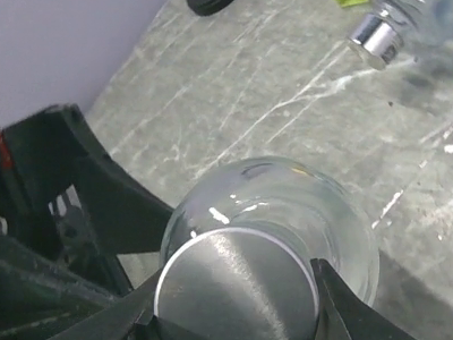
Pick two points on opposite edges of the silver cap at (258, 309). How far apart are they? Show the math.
True size ≈ 3.6 cm
Endpoints: (154, 309), (318, 309)
Size in the image = 318 − 154 = 164 px
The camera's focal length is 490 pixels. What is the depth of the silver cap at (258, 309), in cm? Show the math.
Distance from the camera = focal length × true size / size in the image = 490 × 3.6 / 164 = 10.8 cm
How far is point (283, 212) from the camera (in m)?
0.179
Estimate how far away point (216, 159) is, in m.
0.469
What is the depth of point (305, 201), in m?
0.182
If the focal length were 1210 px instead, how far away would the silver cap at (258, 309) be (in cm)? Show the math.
Distance from the camera = focal length × true size / size in the image = 1210 × 3.6 / 164 = 26.6 cm
